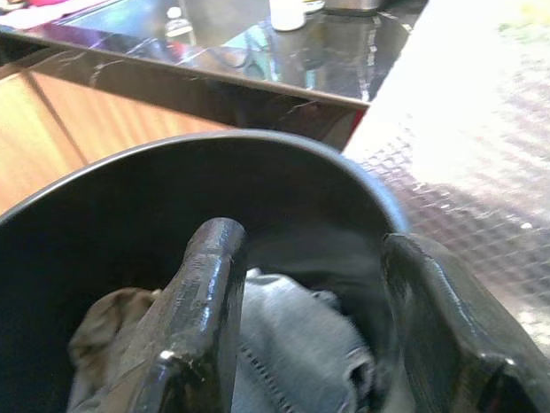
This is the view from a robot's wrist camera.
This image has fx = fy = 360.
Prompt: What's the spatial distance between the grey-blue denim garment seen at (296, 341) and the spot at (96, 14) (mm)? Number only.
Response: 969

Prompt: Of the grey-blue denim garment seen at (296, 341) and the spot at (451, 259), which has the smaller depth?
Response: spot at (451, 259)

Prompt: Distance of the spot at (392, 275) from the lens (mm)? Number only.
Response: 93

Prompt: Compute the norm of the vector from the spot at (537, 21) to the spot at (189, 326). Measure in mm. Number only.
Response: 215

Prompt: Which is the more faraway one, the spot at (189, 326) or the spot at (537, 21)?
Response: spot at (537, 21)

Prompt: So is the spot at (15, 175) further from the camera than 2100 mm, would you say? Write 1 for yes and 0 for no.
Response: 0

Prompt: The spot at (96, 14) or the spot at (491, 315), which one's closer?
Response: spot at (491, 315)

